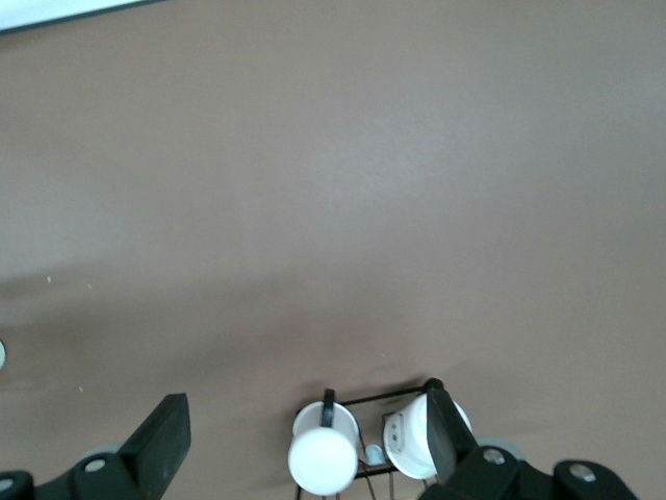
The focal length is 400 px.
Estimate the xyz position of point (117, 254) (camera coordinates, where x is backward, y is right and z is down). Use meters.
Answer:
(-0.630, -0.344, 0.005)

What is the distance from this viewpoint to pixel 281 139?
61.2cm

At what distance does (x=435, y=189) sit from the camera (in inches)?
24.41

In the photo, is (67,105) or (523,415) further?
(523,415)

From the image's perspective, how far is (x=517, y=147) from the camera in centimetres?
61.3

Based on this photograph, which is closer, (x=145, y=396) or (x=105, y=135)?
(x=105, y=135)

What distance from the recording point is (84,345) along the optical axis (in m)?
0.645

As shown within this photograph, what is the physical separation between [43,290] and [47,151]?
21.7 cm

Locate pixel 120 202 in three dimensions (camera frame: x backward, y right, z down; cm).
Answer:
(-62.1, -33.4, -7.6)

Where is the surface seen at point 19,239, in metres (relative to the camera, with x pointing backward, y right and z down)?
(-0.627, -0.497, -0.020)

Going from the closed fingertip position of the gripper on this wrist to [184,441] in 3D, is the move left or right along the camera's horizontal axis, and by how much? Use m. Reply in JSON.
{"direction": "left", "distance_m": 0.044}

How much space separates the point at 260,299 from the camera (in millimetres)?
638

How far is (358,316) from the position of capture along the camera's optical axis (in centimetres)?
64.1

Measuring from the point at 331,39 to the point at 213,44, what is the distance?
0.176 metres

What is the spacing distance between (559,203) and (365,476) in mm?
523

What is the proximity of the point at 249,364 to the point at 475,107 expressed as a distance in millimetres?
533

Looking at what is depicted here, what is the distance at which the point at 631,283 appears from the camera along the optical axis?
0.635 meters

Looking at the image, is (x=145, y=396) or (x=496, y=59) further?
(x=145, y=396)

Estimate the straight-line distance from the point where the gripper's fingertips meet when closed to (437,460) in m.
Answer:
0.055

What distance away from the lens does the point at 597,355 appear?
0.648 m

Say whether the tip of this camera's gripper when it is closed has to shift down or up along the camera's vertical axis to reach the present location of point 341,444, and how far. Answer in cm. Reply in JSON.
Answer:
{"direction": "down", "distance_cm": 18.2}

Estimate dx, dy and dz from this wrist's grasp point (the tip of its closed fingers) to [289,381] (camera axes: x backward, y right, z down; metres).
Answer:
(-0.488, -0.063, 0.151)

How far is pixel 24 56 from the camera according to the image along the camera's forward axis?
0.598 metres

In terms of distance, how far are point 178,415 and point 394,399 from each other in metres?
0.565

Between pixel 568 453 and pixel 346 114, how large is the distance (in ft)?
2.174
